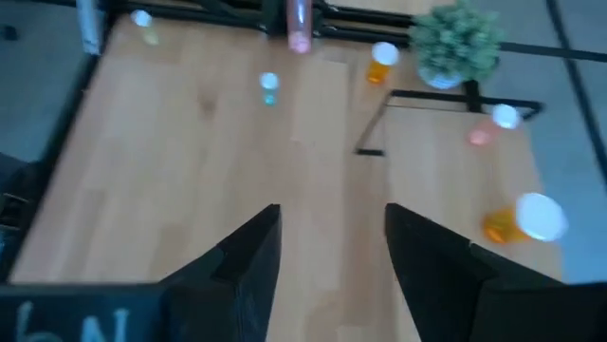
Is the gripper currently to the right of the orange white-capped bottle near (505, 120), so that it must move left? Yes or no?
No.
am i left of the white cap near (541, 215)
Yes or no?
Yes.
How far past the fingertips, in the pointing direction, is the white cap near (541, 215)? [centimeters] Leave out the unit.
16.2
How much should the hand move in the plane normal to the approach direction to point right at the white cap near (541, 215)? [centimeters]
right: 22.1 and down: 8.8
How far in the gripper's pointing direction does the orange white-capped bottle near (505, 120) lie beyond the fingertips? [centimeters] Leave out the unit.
24.4
